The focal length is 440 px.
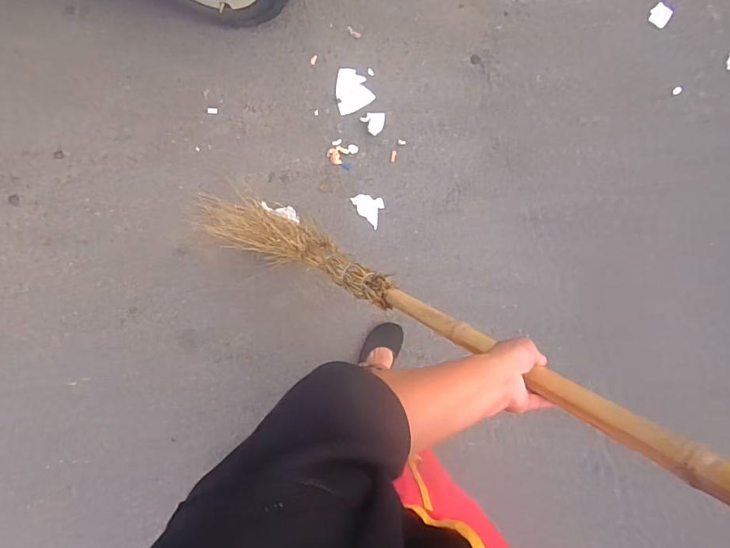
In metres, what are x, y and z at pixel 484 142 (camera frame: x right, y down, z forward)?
(0.351, -0.391, 1.312)

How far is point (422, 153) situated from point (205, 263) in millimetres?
690

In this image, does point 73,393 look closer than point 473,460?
Yes

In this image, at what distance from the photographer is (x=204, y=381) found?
120.0 centimetres

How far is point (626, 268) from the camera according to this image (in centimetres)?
133.0

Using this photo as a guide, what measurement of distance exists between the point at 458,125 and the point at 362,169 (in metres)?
0.319

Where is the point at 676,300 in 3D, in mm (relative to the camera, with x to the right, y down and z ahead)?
(907, 72, 1355)

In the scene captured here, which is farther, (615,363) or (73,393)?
(615,363)

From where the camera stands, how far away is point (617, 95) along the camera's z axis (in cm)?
135.5

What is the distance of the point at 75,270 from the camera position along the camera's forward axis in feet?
3.847

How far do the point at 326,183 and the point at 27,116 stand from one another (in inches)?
33.78

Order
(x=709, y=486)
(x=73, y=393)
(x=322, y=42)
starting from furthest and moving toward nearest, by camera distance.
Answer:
1. (x=322, y=42)
2. (x=73, y=393)
3. (x=709, y=486)

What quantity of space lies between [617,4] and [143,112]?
1.477 meters

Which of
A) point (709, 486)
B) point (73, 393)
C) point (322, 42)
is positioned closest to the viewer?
point (709, 486)

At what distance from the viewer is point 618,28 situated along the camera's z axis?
1363 mm

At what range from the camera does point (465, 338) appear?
618mm

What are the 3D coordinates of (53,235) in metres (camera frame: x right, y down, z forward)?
(-0.862, -0.108, 1.170)

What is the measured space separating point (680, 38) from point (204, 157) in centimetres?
149.3

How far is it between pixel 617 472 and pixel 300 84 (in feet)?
4.647

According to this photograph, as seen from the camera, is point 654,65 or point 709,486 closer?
point 709,486

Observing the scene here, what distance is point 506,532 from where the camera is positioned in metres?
1.266

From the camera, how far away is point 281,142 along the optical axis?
4.094 feet

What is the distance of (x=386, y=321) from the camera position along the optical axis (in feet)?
4.182
